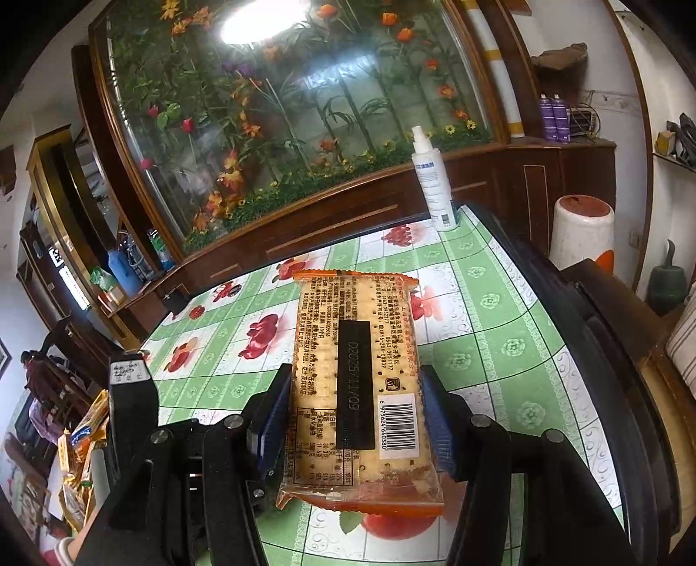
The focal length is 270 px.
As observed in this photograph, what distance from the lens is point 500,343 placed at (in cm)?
21.7

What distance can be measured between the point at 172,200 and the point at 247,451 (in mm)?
1616

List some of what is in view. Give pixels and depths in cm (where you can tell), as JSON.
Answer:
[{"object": "orange cracker packet", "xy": [356, 379], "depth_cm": 10.3}, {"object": "wooden flower cabinet", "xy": [283, 131], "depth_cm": 99.9}, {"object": "white-and-orange bin", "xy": [582, 231]}]

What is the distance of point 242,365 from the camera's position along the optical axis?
1.091 ft

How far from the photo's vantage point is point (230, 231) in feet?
4.09

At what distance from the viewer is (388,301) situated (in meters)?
0.12

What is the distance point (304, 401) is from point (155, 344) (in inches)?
24.97

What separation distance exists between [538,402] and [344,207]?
1.11 meters

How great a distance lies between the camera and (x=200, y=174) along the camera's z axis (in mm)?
1094

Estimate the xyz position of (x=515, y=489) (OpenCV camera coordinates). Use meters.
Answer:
(0.108, 0.127, 0.121)

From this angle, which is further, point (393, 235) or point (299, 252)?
point (299, 252)

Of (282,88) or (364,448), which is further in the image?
(282,88)

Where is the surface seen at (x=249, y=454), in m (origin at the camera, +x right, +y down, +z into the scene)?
(-0.031, 0.045, 0.065)

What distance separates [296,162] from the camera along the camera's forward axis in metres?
1.10

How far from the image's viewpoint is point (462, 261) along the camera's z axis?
1.097 ft

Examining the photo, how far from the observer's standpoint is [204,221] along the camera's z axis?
1.24m

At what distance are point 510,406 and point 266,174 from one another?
1.29m

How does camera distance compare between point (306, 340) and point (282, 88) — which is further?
point (282, 88)
